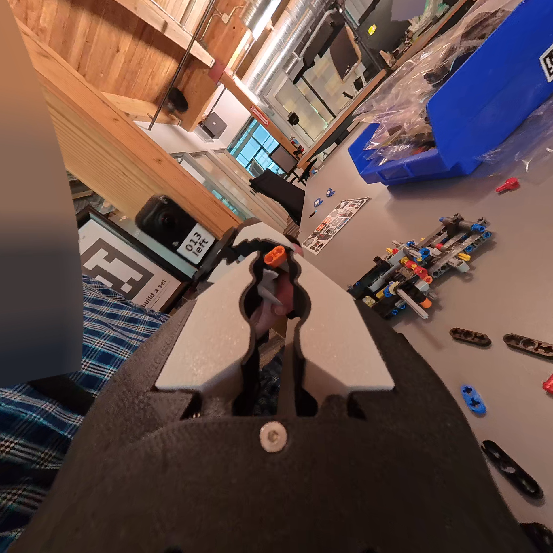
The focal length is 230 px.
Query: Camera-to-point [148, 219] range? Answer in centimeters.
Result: 23cm
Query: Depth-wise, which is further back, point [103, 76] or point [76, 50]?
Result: point [103, 76]
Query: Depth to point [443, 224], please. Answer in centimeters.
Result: 23cm
